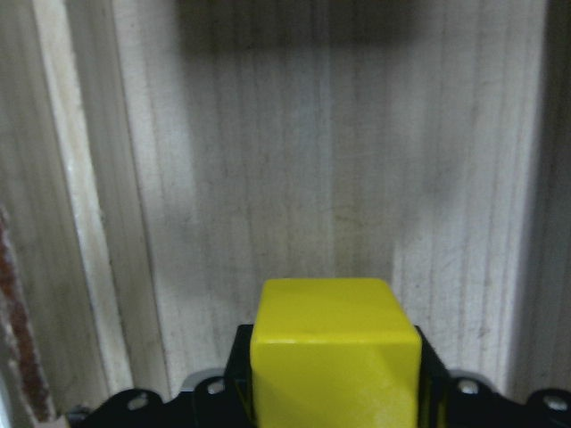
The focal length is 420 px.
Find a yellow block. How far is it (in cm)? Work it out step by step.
Location: (335, 349)
Edges: (251, 353), (419, 353)
Apparent size = 419 - 251 = 168 px
Actual size ≈ 4.8 cm
Depth = focal length · actual size / apparent size = 420 · 4.8 / 168 = 12.0 cm
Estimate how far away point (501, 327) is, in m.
0.19
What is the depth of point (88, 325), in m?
0.13
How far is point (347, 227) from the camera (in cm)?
17.3
